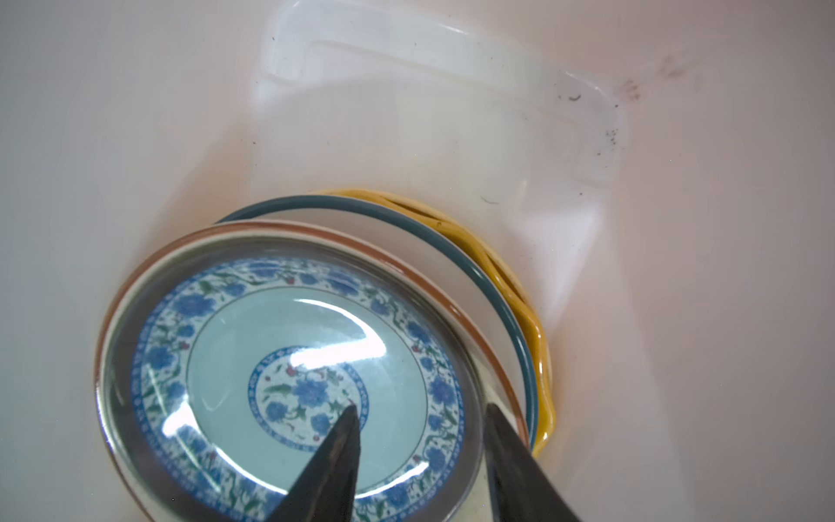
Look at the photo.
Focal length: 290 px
The off-center distance of the teal patterned plate seen at x=271, y=361 from the gripper centerline is 6.4 cm to the left.
Compared with the jaws, the wavy yellow plate seen at x=532, y=335 is off to the right.
